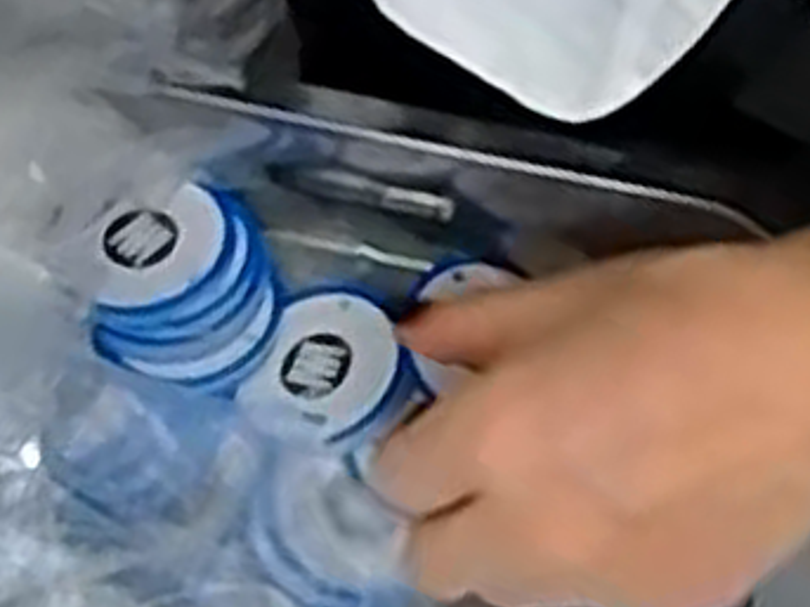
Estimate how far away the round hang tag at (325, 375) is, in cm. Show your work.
Edges: (275, 324), (412, 400)
Actual span ~ 4.1 cm
Apparent span = sqrt((412 - 275)**2 + (400 - 324)**2) = 157 px
Focal length ~ 1770 px
Distance = focal length * actual span / apparent span = 1770 * 4.1 / 157 = 46.2 cm
